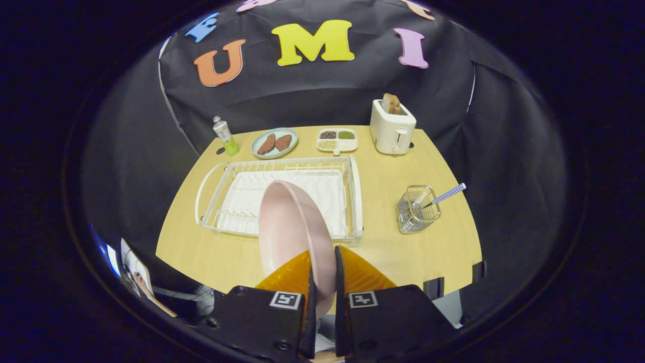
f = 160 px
Judging by depth only, is the white toaster at (391, 126) nearer to the viewer than the green plate at (274, 143)? True or false? True.
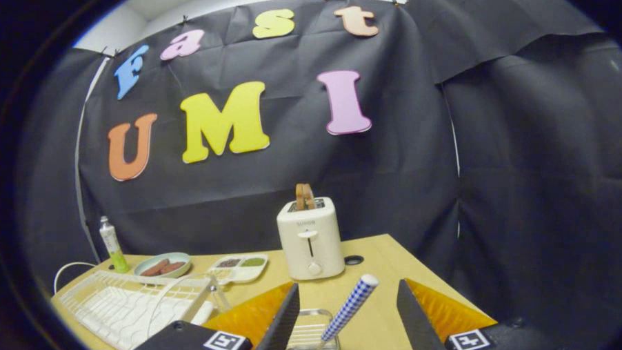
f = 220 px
Judging by depth only, is the spoon at (343, 317) nearer to the viewer than point (225, 122)? True or false? True.
